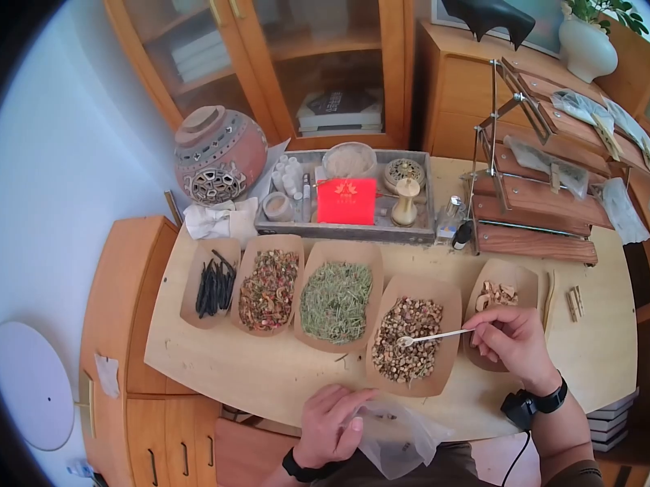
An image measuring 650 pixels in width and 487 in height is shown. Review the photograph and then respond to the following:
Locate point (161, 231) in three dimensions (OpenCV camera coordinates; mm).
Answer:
(-542, -41, 697)

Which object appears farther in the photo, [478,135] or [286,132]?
[286,132]

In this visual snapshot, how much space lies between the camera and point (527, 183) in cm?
23.5

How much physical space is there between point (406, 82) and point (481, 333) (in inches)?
22.18

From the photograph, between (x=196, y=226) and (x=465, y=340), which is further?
(x=196, y=226)

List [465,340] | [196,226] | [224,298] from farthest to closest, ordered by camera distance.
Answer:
[196,226] → [224,298] → [465,340]

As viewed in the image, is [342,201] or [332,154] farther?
[332,154]

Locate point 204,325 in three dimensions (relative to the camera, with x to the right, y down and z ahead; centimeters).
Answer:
(-22.2, 14.5, 40.2)

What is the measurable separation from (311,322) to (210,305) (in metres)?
0.198

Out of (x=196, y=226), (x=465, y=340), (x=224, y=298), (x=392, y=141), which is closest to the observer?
(x=465, y=340)

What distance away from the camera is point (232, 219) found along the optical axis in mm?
471

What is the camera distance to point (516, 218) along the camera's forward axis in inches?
13.38

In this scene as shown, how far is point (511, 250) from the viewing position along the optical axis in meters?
0.321

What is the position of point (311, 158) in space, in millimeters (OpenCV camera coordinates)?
(-32, -180, 509)

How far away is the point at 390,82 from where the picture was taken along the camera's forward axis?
507mm

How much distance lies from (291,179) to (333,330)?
277 millimetres

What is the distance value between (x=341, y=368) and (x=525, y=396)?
0.271 m

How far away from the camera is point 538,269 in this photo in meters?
0.315

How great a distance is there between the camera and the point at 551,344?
25.2cm

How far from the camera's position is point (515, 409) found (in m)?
0.192

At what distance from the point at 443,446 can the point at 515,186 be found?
453 mm

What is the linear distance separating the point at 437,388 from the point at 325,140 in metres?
0.687

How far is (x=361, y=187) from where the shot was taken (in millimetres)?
398
